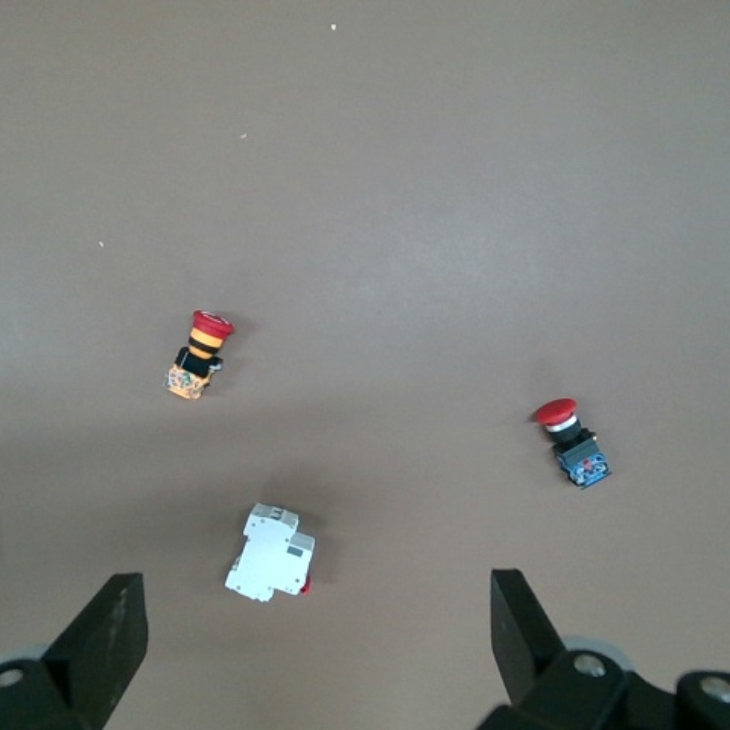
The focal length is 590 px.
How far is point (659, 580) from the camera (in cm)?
56.8
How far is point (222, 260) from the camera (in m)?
0.55
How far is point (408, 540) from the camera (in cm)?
56.8
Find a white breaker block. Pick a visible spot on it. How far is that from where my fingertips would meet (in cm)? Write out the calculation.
Where the fingertips would meet: at (317, 581), depth ≈ 16.4 cm
White breaker block: at (269, 554), depth ≈ 53.3 cm
Forward = object depth - fingertip depth = 53.3 - 16.4 = 36.9 cm
Right of the fingertips ≈ -6.7 cm
Down from the fingertips ≈ 11.0 cm
Total distance = √(forward² + right² + down²) = √(36.9² + (-6.7)² + 11.0²) = 39.1 cm
